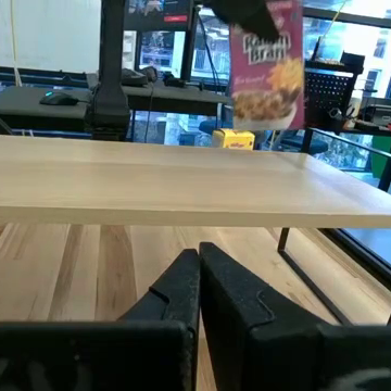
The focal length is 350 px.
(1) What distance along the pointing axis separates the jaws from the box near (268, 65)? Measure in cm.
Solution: 26.9 cm
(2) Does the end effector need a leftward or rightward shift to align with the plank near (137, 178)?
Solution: left
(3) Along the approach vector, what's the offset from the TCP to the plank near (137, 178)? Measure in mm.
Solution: 186 mm
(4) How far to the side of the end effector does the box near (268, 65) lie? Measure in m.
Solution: right: 0.089 m
